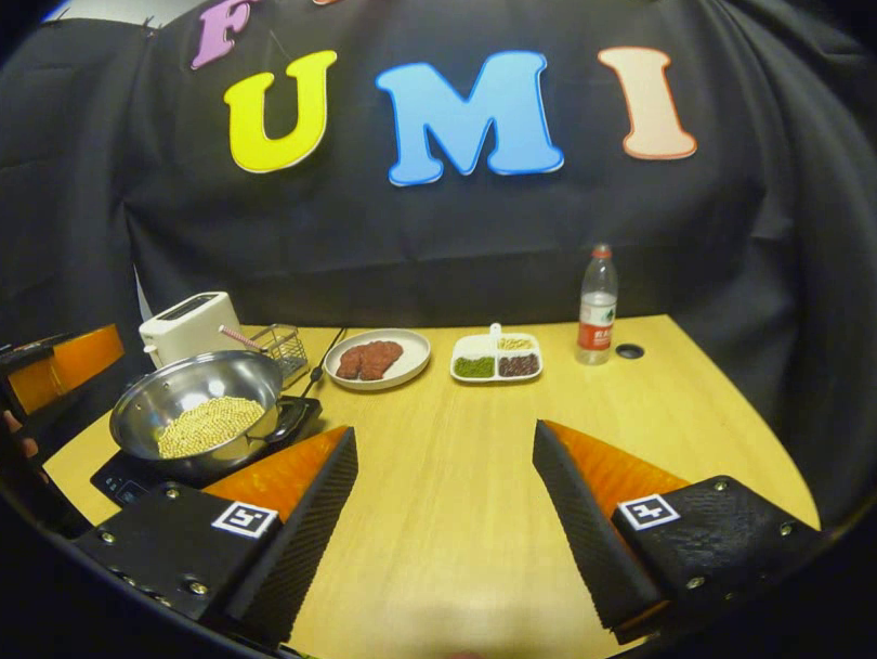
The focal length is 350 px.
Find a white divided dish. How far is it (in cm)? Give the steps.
Pixel: (475, 346)
Endpoints: (452, 355), (540, 350)
Span in pixels = sqrt((540 - 452)**2 + (355 - 350)**2) = 88 px
True span ~ 16.2 cm
Distance = focal length * true span / span in pixels = 350 * 16.2 / 88 = 64.4 cm
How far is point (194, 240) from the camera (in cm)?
75.7
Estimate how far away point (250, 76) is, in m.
0.631
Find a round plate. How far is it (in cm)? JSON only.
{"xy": [408, 373], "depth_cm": 56.2}
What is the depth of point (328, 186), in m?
0.703
